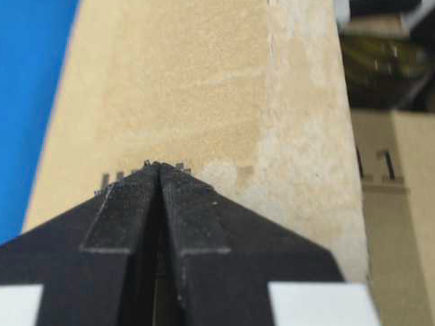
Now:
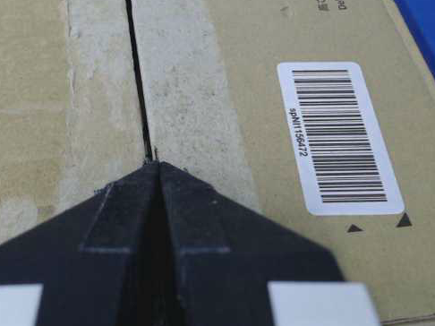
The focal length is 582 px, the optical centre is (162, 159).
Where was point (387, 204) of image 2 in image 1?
out of view
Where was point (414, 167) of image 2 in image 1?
out of view
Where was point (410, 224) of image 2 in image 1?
out of view
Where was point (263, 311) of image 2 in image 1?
on the gripper
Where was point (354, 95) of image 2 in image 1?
out of view
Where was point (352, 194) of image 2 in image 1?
out of view
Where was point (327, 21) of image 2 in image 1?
out of view
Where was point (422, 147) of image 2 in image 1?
out of view
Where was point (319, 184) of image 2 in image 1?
out of view
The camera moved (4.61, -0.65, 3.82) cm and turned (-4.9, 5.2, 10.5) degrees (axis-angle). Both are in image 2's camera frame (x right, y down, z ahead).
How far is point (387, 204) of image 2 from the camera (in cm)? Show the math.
Same point in image 1: out of view, so can't triangulate
Depth ~ 16.8 cm
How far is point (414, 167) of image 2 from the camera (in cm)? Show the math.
Same point in image 1: out of view, so can't triangulate
Depth ~ 17.5 cm
